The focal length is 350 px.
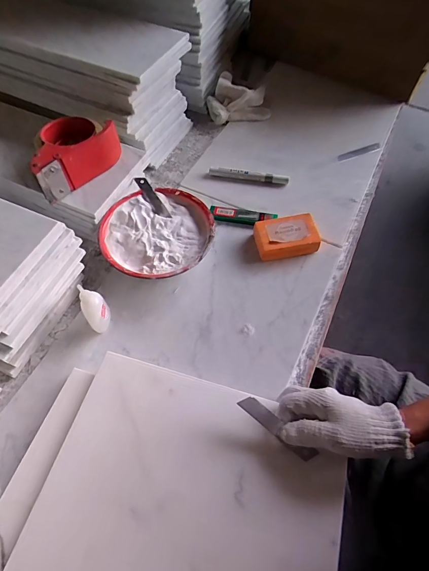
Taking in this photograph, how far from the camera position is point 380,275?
1.443m

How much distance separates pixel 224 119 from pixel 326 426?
59.8 centimetres

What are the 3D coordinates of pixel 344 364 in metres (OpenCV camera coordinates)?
(0.211, 0.128, 0.564)

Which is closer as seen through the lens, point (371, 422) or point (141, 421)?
point (371, 422)

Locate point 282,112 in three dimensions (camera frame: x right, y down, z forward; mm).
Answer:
(140, -356, 716)

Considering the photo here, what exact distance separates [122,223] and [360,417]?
0.406m

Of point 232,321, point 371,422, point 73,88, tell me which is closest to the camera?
point 371,422

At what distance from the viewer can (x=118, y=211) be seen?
21.17 inches

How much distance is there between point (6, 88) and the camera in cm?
64.5

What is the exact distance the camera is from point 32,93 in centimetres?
62.2

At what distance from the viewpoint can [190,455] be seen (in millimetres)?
382

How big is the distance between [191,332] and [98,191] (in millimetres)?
260

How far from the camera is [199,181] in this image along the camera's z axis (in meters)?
0.624

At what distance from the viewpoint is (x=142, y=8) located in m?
0.643

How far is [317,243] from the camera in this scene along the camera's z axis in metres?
0.535

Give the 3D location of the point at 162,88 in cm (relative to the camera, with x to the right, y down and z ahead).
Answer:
(-9.0, -34.3, 60.5)

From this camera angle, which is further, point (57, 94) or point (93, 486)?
point (57, 94)

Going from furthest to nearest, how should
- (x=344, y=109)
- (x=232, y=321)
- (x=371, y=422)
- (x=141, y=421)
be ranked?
1. (x=344, y=109)
2. (x=232, y=321)
3. (x=141, y=421)
4. (x=371, y=422)

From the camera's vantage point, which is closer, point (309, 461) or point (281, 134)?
point (309, 461)

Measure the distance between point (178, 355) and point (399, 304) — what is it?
3.964 ft

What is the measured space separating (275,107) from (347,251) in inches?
14.11

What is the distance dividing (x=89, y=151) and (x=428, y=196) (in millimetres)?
1545

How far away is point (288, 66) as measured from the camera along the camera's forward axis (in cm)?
80.5
